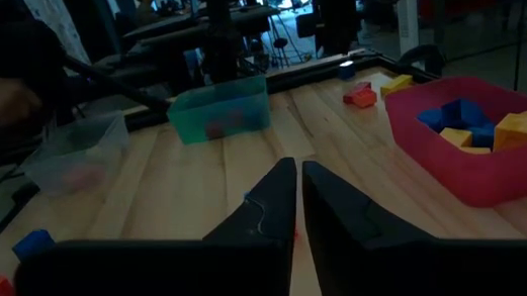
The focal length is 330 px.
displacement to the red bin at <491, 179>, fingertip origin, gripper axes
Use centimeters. 19.1 to the right / 10.3 down / 16.3 forward
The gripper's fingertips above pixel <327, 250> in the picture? yes
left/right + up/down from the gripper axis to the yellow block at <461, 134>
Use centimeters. 21.3 to the right / 9.9 down
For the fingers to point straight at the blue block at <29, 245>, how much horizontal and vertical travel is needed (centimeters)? 28.8 to the left / 21.7 down
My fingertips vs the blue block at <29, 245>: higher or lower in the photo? higher
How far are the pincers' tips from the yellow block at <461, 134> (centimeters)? 34.7
